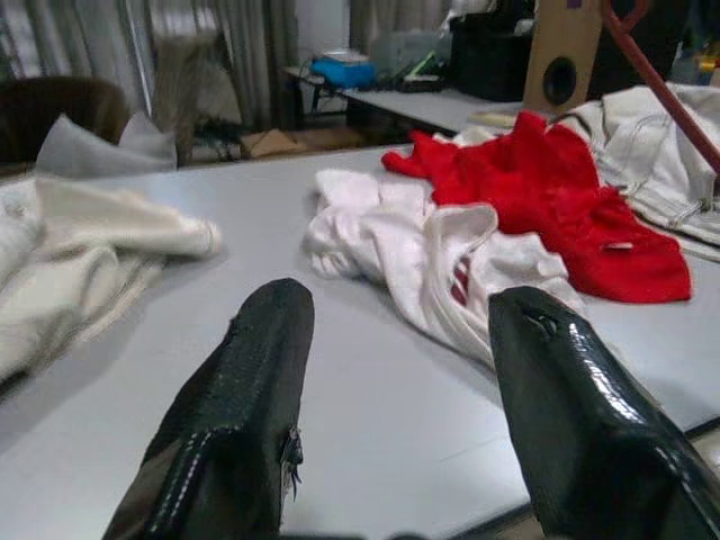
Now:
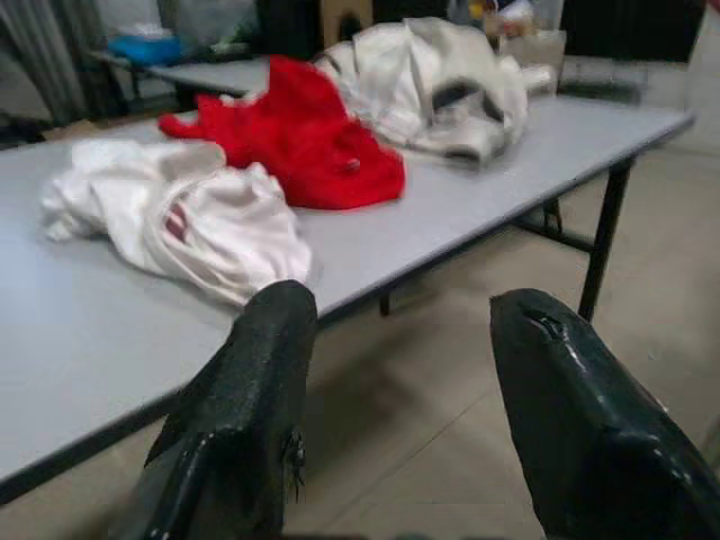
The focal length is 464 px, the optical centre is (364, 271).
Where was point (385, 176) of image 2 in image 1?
[668, 269]
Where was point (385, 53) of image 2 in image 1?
[644, 119]
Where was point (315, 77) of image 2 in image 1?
[567, 138]
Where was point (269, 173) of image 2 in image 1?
[548, 249]
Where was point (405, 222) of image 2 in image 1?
[712, 336]
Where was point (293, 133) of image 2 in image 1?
[544, 196]
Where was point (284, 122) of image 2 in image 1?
[528, 180]
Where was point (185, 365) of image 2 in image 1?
hidden
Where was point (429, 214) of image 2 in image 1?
out of view
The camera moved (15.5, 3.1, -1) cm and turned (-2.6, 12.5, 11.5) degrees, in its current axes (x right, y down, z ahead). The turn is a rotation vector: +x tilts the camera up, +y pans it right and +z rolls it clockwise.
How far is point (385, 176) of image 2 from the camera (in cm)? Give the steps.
Same point in image 1: (668, 269)
Lens distortion: small
Without the rotation = (668, 269) rotated by (2.6, -12.5, -11.5) degrees = (533, 204)
Disparity in x = 533 - 385 = 148 px
Pixels from centre = 533 - 364 = 169 px
Depth = (focal length * move right - pixels from centre * move ahead) / disparity = (464 * 15.5 - 169 * (-1)) / 148 = (7192 - (-169)) / 148 = 7361 / 148 = 49.7 cm
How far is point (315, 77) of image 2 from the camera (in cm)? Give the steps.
Same point in image 1: (567, 138)
Lens distortion: small
Without the rotation = (567, 138) rotated by (2.6, -12.5, -11.5) degrees = (428, 97)
Disparity in x = 428 - 315 = 113 px
Pixels from centre = 428 - 364 = 64 px
Depth = (focal length * move right - pixels from centre * move ahead) / disparity = (464 * 15.5 - 64 * (-1)) / 113 = (7192 - (-64)) / 113 = 7256 / 113 = 64.2 cm
